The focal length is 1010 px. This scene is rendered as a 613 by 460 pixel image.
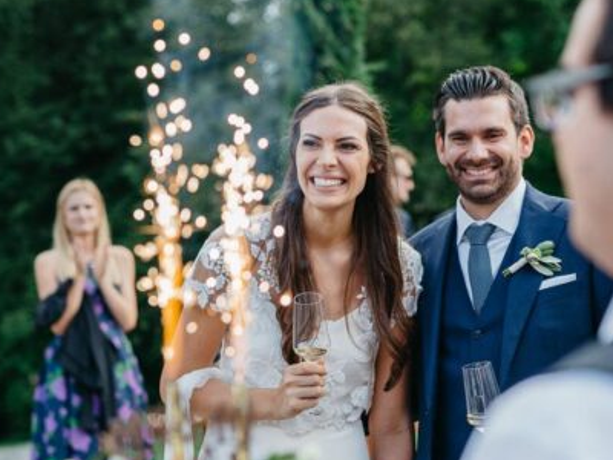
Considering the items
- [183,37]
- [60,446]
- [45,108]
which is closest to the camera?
[183,37]

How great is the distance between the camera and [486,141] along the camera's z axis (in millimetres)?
3958

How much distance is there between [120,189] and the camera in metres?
18.6

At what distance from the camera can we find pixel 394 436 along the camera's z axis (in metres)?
3.81

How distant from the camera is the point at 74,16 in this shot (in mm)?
18778

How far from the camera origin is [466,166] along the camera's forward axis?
3.95 meters

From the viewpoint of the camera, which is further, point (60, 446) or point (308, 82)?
point (308, 82)

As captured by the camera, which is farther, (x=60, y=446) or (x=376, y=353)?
(x=60, y=446)

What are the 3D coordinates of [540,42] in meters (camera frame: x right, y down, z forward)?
(4.13, -3.32, 17.82)

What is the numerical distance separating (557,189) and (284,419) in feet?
46.1

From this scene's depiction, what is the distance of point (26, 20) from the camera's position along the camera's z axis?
1868cm

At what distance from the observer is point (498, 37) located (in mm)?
18038

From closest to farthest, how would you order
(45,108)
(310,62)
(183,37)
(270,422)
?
1. (183,37)
2. (270,422)
3. (310,62)
4. (45,108)

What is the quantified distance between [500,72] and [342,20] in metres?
9.66

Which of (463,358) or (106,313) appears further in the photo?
(106,313)

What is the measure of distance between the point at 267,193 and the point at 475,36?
5440 millimetres

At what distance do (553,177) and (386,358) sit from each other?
550 inches

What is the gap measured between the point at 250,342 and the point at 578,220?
2.73m

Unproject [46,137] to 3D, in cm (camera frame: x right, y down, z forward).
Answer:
(-469, -168, 1837)

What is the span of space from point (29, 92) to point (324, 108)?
1552 centimetres

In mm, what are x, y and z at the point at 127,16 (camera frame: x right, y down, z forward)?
(-3214, -3851, 18304)

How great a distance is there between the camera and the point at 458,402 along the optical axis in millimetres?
3629

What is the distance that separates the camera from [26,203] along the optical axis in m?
18.3
